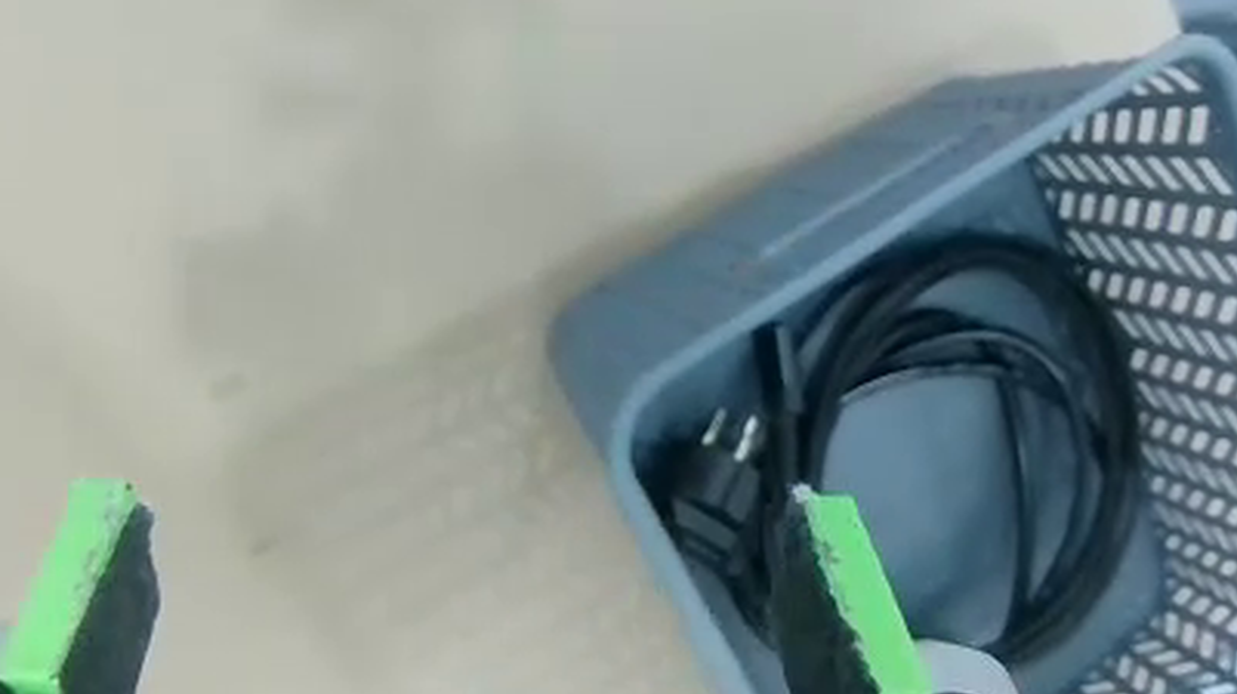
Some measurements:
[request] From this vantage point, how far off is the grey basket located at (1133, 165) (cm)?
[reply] Somewhere near 35.7 cm.
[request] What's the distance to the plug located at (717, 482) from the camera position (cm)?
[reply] Somewhere near 36.6 cm.
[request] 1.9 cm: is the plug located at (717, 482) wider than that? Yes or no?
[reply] Yes.
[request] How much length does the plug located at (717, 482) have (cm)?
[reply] Maybe 5.4 cm.
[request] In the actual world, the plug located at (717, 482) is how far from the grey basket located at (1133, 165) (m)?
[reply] Roughly 0.182 m.
